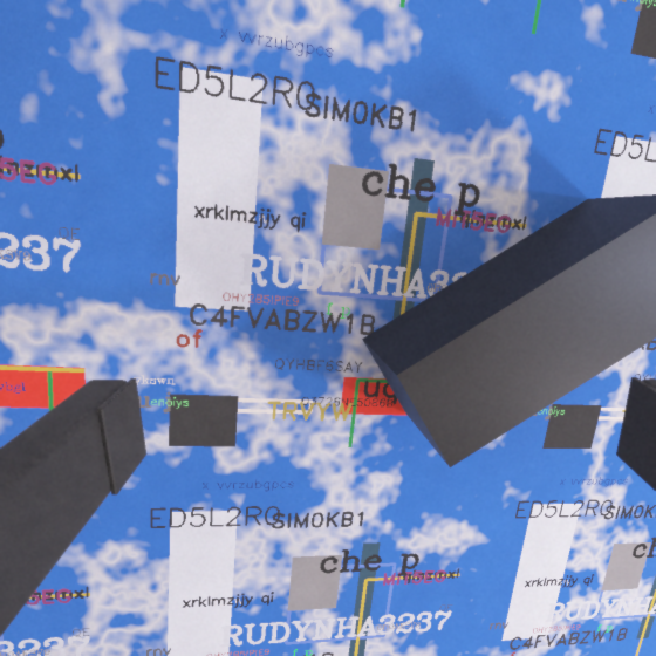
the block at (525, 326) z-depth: 14.4 centimeters
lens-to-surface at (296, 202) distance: 16.6 centimeters
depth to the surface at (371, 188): 16.9 centimeters
